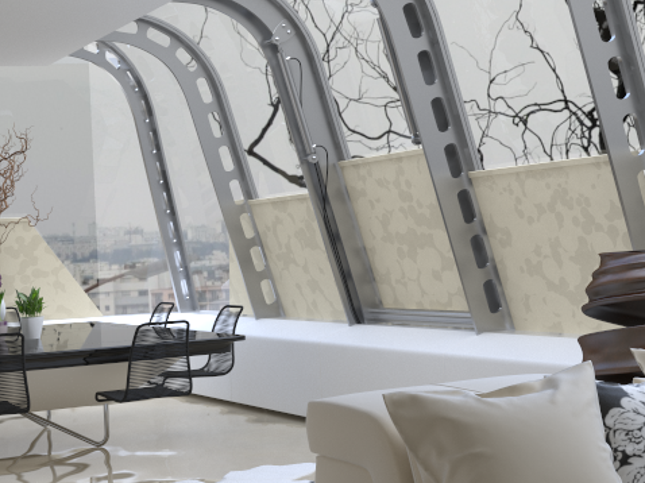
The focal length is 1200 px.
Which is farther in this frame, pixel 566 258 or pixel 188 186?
pixel 188 186

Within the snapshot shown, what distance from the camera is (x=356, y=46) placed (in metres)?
8.10

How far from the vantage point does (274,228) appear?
32.3 feet

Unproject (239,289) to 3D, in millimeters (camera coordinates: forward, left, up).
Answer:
(10824, 751, -434)

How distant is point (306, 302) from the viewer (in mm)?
9798

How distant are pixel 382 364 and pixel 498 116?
6.19ft

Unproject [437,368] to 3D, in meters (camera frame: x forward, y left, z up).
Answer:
(7.40, -0.71, -0.79)

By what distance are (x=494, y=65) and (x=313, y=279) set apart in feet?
10.2

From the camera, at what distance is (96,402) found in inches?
316

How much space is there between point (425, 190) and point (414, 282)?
0.78m

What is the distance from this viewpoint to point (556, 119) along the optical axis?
6688 millimetres

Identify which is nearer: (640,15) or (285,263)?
(640,15)

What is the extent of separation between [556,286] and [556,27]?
1545 mm

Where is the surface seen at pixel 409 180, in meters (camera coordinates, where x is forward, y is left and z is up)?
(7.97, -0.58, 0.41)

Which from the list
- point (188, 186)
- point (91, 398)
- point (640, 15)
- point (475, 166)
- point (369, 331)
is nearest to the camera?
point (640, 15)

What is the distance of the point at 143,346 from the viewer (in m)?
7.05

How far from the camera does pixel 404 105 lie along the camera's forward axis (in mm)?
7362

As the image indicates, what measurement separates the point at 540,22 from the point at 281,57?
240 centimetres

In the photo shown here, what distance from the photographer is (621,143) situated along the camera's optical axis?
19.7 ft

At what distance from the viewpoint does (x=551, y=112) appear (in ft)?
22.0

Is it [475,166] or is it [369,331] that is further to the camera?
[369,331]

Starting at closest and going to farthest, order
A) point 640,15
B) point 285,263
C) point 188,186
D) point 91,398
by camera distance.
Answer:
point 640,15
point 91,398
point 285,263
point 188,186

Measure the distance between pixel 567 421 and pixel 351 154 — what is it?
18.6 feet
